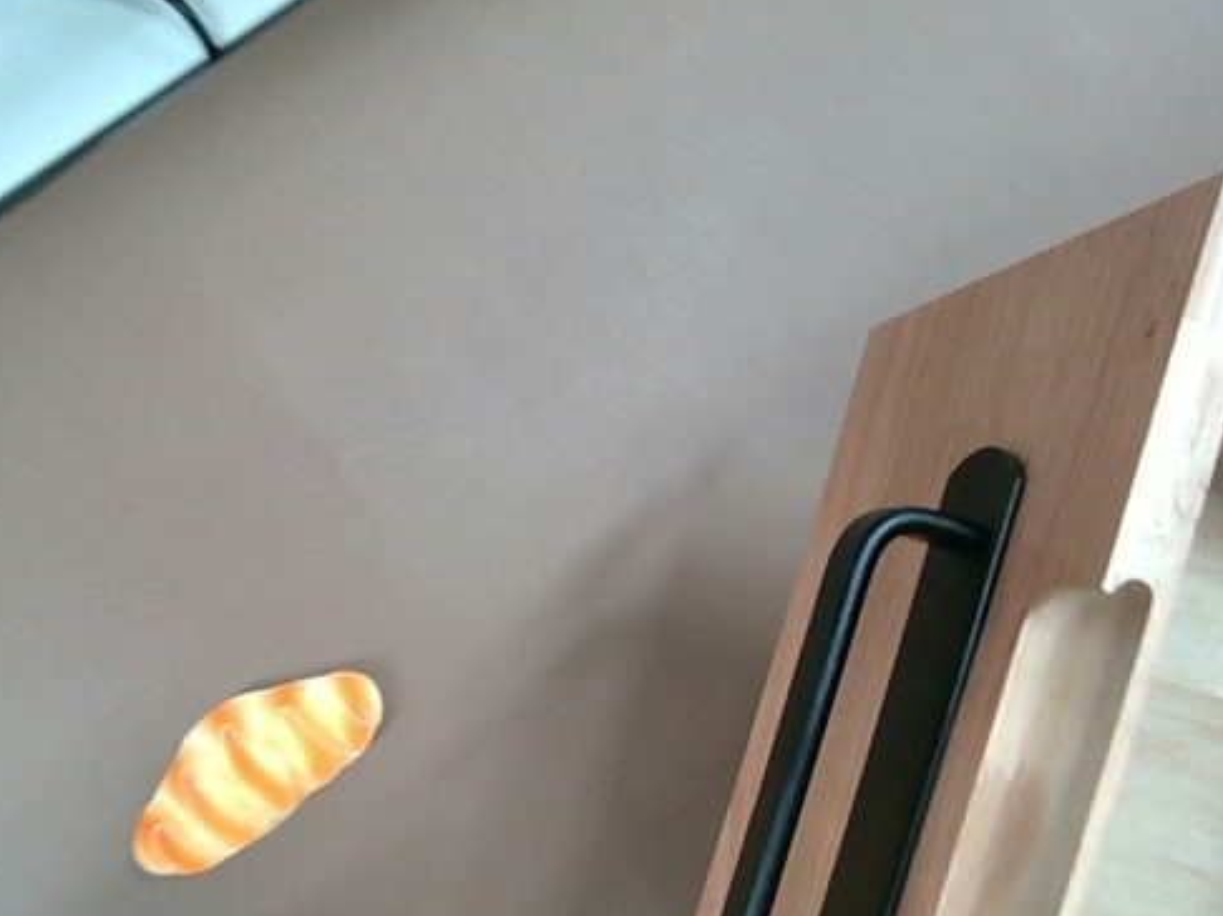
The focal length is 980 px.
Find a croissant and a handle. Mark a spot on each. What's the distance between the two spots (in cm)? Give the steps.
Croissant: pixel (260, 748), depth ≈ 45.6 cm
Handle: pixel (965, 529), depth ≈ 23.7 cm
Offset in the image plane ≈ 23.6 cm
Depth offset = 45.6 − 23.7 = 21.9 cm
Distance = √(offset in the image plane² + depth offset²) = √(23.6² + 21.9²) = 32.2 cm
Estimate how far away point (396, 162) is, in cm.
47.6
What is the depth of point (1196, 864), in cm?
31.6
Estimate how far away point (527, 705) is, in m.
0.49
